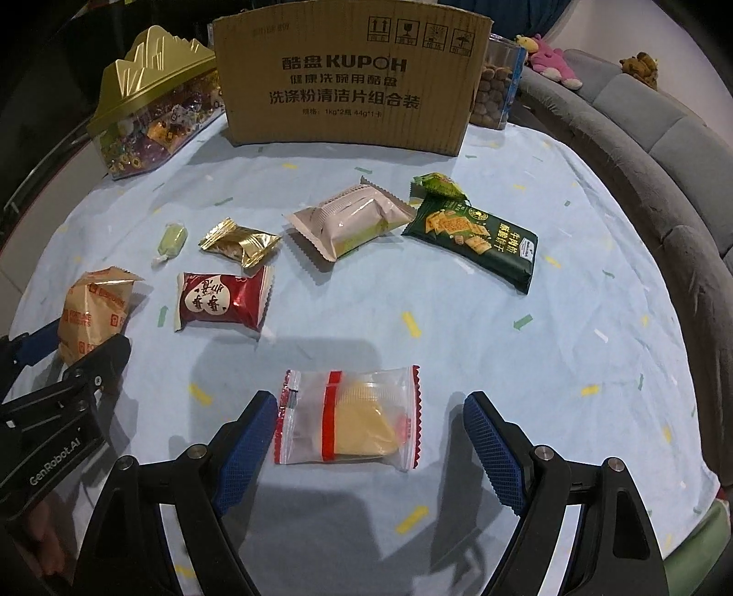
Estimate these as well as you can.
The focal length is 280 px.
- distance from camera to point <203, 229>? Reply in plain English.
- Relative to the camera, point <203, 229> sits at a depth of 17cm.
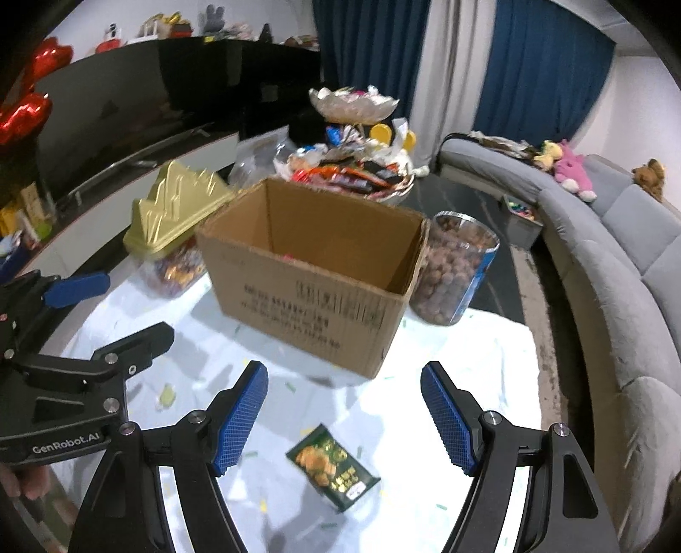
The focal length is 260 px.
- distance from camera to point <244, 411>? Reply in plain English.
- Relative to the camera, point <244, 411> sits at a depth of 9cm.
